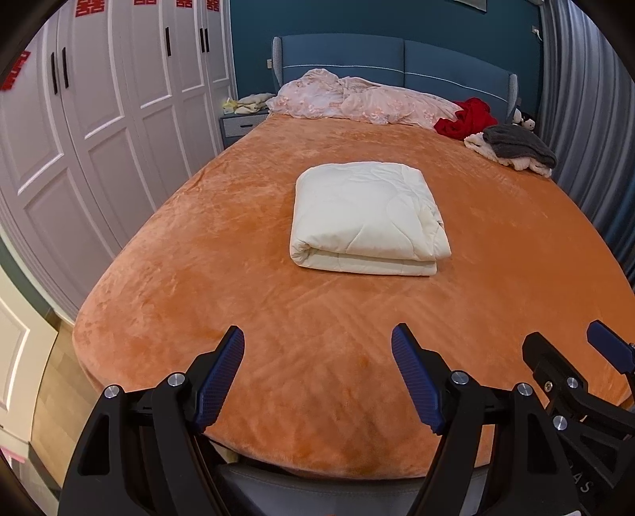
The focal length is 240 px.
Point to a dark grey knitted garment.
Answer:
[516, 145]

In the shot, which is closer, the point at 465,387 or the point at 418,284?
the point at 465,387

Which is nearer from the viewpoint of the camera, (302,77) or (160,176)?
(160,176)

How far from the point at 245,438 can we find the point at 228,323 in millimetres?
169

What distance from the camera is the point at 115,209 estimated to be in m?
0.864

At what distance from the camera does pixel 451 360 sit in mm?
289

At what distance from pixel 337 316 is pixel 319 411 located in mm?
140

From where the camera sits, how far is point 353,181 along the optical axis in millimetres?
425

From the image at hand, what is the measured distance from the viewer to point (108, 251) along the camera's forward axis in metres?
0.854

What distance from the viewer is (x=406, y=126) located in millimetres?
1137

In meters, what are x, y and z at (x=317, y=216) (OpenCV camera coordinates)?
(-0.001, -0.081, 0.381)

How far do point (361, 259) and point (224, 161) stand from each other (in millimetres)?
670

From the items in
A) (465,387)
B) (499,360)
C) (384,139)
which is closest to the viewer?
(465,387)

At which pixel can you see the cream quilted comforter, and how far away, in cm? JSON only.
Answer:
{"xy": [367, 216], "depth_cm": 36.2}

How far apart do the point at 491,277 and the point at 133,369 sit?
63.6 centimetres

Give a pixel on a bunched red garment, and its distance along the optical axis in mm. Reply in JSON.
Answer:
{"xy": [468, 117], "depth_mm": 1034}

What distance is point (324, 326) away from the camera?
0.338m

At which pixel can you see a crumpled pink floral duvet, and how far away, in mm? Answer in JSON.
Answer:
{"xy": [357, 99], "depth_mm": 1154}

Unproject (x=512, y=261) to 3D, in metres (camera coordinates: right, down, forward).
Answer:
(0.426, -0.014, 0.418)

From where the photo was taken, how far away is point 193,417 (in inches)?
2.41

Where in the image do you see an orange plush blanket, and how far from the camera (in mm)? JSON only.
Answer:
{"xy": [246, 246], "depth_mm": 460}

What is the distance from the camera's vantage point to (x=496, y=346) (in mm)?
293
